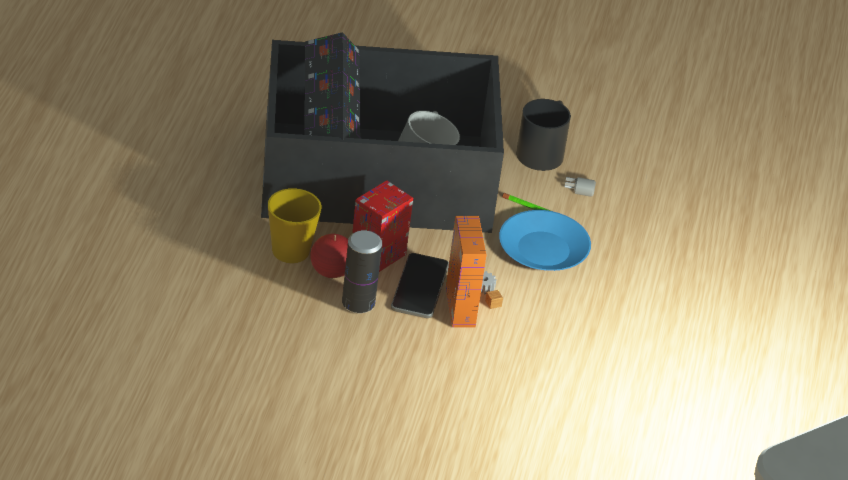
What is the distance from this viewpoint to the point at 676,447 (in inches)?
151.23

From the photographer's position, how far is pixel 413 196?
4.124 metres

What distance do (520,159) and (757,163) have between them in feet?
1.369

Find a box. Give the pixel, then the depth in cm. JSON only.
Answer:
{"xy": [465, 271], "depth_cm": 391.8}

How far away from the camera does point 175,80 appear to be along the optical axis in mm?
4404

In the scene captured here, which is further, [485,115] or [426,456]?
[485,115]

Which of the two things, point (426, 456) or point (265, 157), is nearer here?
point (426, 456)

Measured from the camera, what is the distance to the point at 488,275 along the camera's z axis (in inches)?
160.27

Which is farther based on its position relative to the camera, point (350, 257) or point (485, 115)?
point (485, 115)

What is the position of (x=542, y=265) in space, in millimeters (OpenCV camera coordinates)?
(192, 41, 4121)

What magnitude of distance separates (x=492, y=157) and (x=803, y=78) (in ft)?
2.590

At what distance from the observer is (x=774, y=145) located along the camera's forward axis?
4.430 metres

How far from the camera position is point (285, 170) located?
4.085 m

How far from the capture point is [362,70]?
13.997 feet

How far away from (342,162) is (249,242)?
0.200 metres

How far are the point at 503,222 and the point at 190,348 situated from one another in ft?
1.993

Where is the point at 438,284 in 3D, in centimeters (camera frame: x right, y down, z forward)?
(2.3, 7.1, 405.6)

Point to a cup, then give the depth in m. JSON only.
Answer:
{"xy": [293, 223], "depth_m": 4.001}

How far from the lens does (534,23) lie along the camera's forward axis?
15.210 ft
